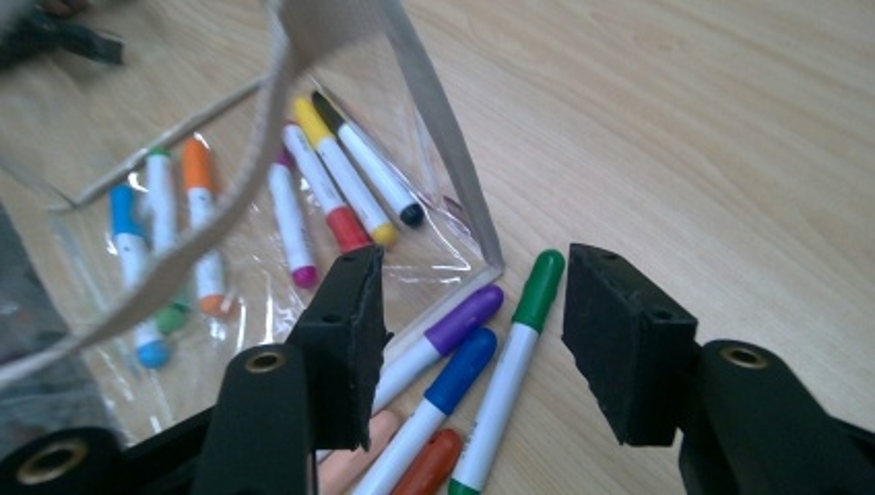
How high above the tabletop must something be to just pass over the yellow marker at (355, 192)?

1.7 cm.

